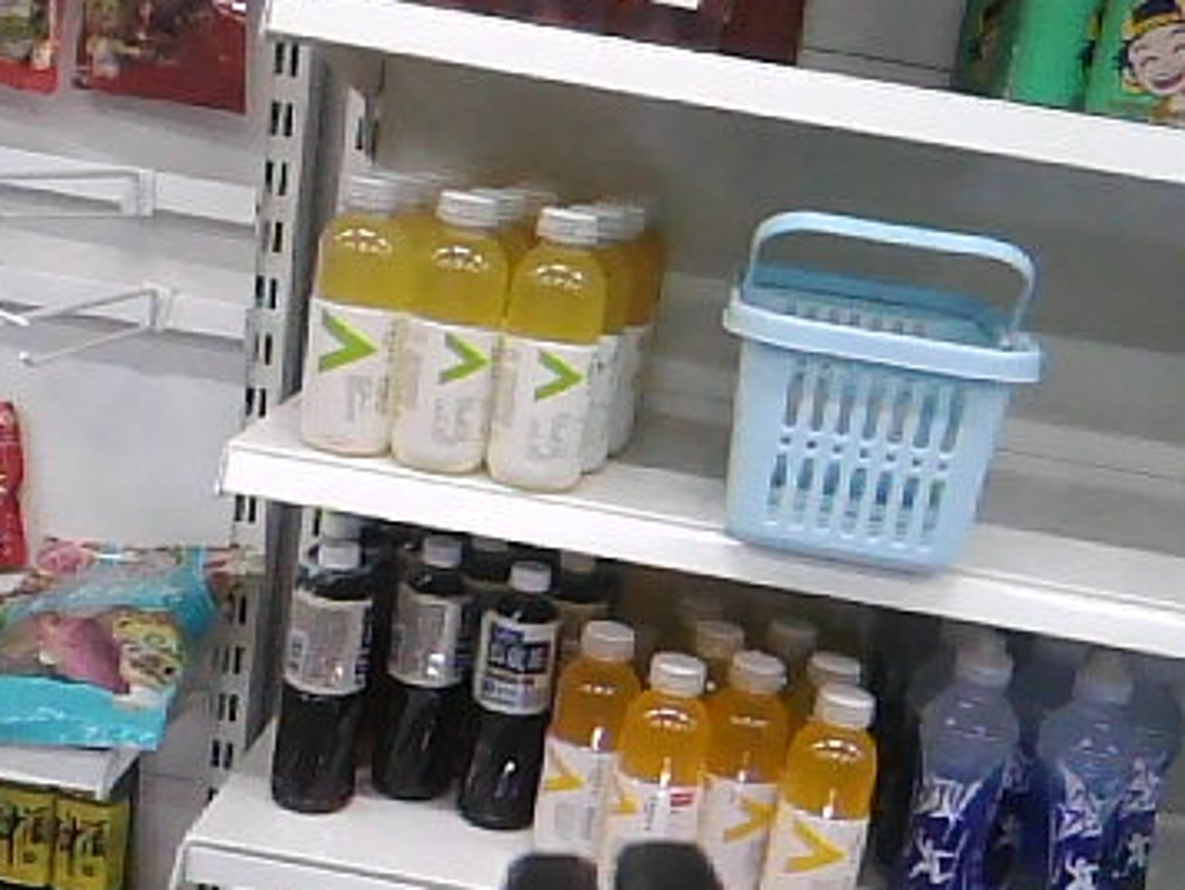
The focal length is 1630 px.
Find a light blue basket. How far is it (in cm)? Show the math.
Pixel: (877, 383)
Edge pixels: (743, 372), (1005, 412)
Apparent size = √((1005 - 743)² + (412 - 372)²) = 265 px
Real size ≈ 14.4 cm
Depth = focal length · real size / apparent size = 1630 · 14.4 / 265 = 88.6 cm
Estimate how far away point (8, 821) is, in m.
1.318
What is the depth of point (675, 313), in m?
1.233
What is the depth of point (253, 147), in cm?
120.6
